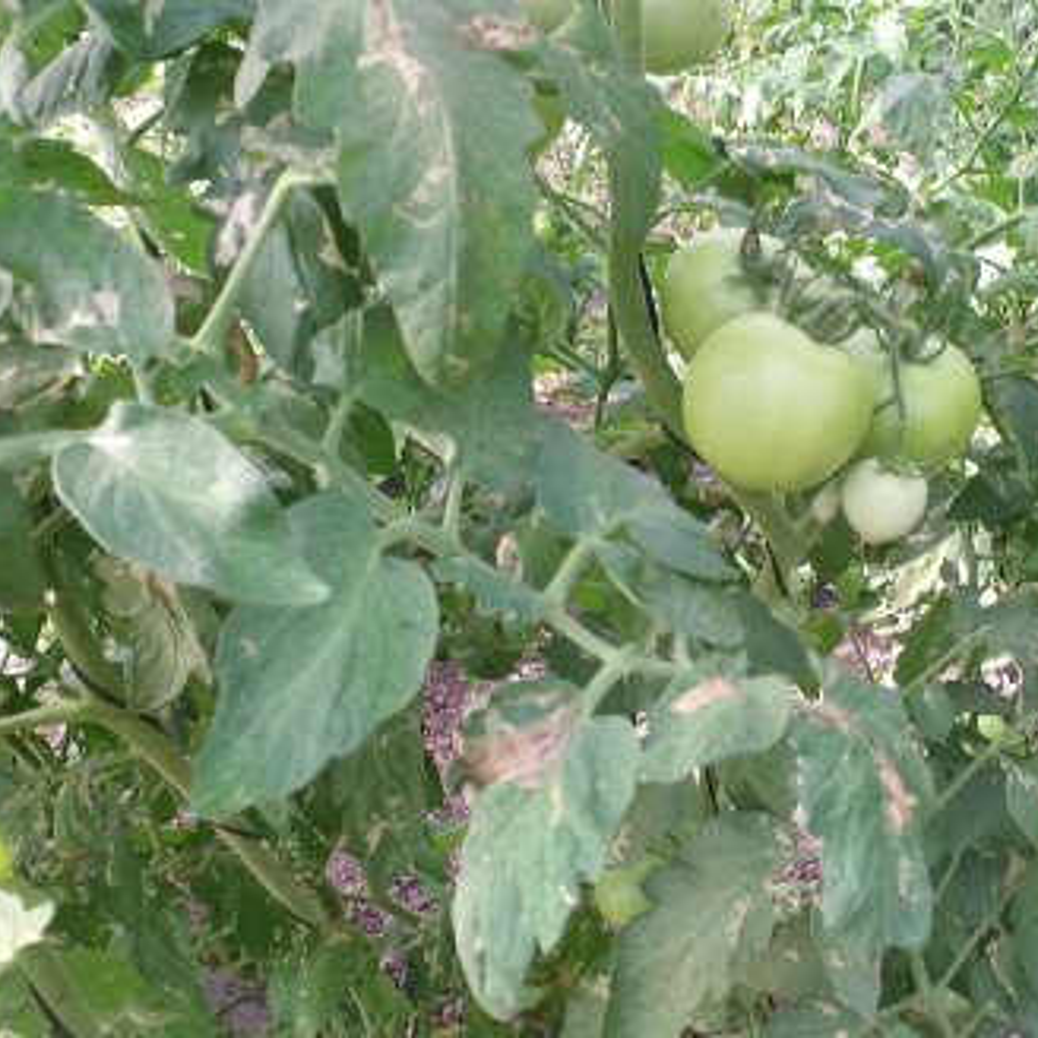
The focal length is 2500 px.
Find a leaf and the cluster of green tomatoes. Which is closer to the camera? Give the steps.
Leaf: pixel (314, 662), depth ≈ 74.1 cm
Cluster of green tomatoes: pixel (811, 397), depth ≈ 88.9 cm
Comparison: 74.1 < 88.9
Closer to the camera: leaf
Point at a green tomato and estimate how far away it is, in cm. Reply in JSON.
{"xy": [773, 406], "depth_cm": 88.3}
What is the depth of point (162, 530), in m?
0.706
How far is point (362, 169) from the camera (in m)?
0.727
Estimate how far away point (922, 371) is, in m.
0.947
